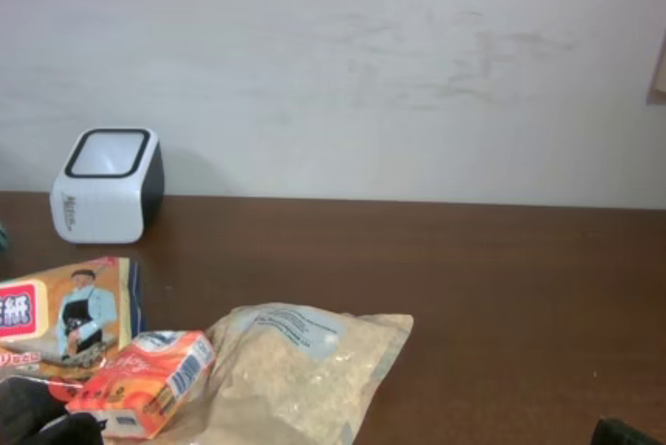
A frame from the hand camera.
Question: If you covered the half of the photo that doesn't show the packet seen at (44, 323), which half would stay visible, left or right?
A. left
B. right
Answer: A

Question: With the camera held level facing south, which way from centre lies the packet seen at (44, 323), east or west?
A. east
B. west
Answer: A

